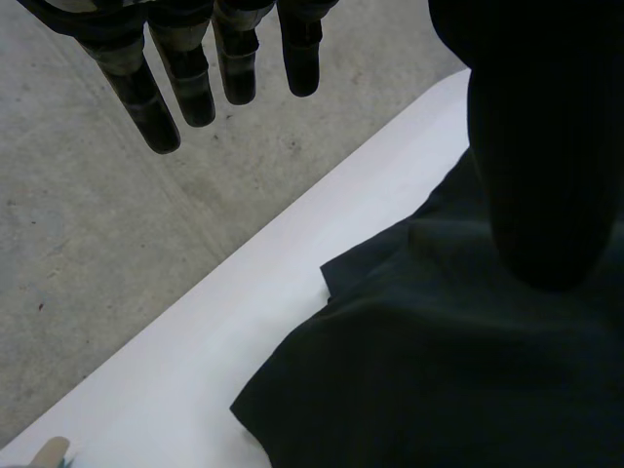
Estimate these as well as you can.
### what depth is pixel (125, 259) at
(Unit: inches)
19.4 in.

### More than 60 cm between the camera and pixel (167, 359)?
No

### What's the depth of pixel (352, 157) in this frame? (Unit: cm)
Around 67.8 cm.

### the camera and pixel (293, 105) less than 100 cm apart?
Yes

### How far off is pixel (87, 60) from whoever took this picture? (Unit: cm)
Depth: 47.1 cm.

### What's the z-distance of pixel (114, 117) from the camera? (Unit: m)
The depth is 0.488 m.

